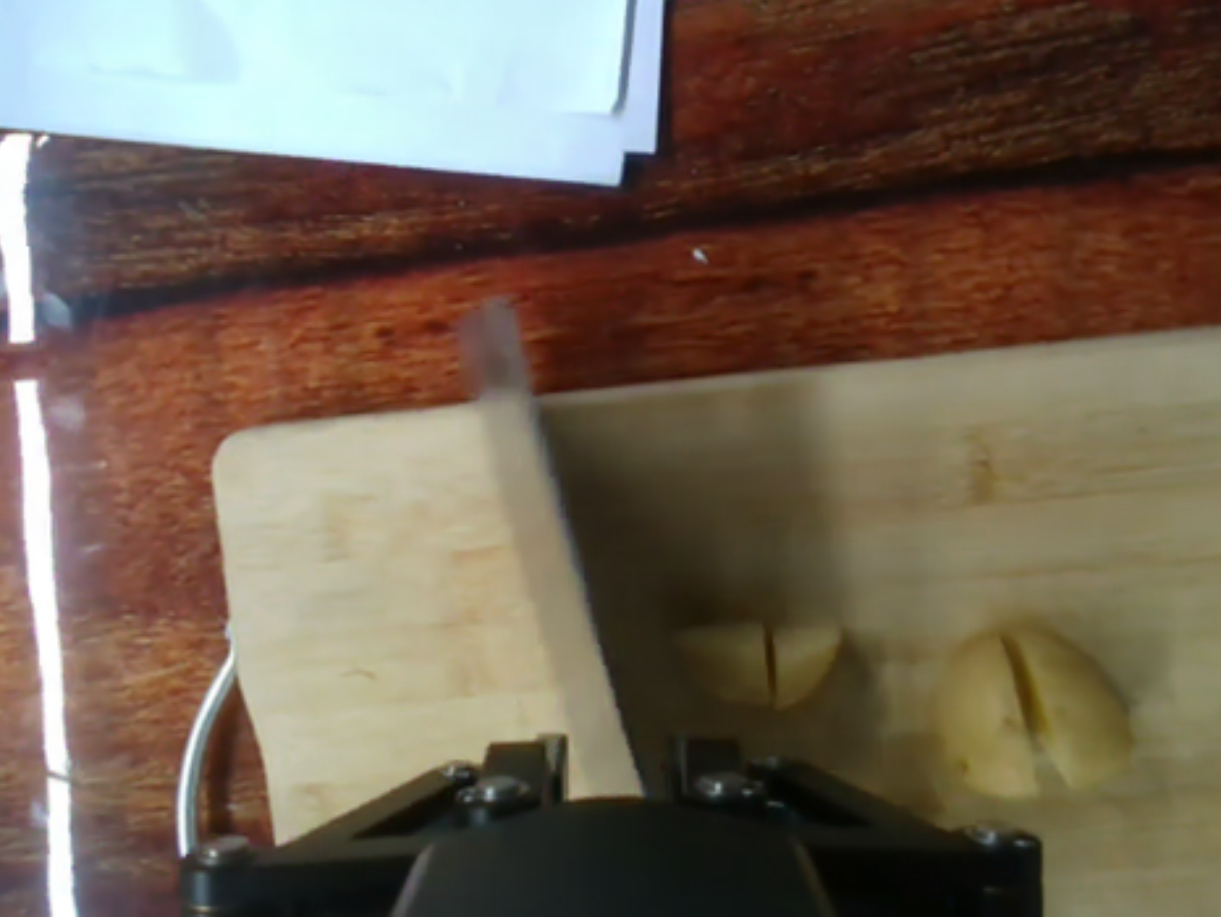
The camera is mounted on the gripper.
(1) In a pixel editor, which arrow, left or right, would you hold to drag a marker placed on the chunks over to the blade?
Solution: Left
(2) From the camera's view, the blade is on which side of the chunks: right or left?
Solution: Left
